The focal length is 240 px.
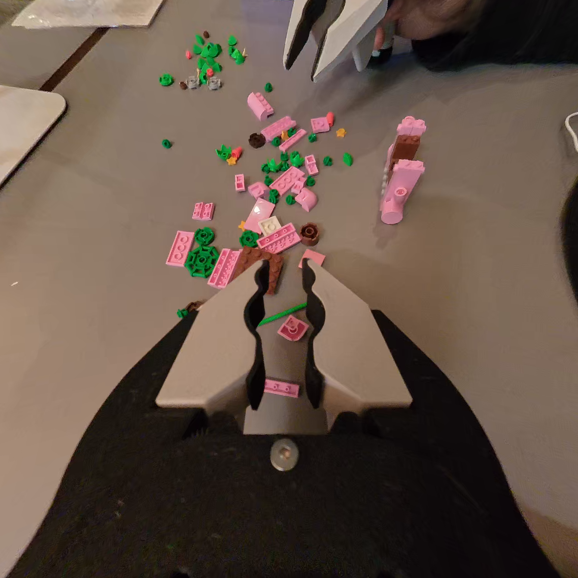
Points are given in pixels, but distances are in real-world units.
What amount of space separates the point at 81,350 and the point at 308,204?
21.0cm

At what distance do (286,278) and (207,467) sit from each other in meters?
0.150

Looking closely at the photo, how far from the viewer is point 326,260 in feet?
0.639

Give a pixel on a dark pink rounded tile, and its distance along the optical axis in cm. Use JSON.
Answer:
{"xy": [292, 327], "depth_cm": 17.1}

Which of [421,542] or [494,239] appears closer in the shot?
[421,542]

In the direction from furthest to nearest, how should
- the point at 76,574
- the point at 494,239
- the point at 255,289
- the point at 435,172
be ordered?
the point at 435,172
the point at 494,239
the point at 255,289
the point at 76,574

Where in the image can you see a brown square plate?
(272, 275)

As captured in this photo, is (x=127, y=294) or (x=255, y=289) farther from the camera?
(x=127, y=294)

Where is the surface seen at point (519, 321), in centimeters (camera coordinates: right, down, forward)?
(16.0, 2.3, 16.9)

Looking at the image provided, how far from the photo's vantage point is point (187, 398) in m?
0.065

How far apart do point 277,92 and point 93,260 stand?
0.256 metres

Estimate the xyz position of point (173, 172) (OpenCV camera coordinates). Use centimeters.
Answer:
(-11.3, -11.5, 23.8)

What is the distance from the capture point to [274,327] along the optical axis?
17.8cm

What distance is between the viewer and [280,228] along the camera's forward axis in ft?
0.646

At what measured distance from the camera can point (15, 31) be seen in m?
0.351

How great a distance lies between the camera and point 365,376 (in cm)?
7.0

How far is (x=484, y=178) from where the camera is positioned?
0.213m

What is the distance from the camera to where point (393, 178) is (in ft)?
0.583

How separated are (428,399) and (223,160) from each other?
0.839 feet

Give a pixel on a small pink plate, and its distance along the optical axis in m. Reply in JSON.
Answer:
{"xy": [281, 388], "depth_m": 0.161}
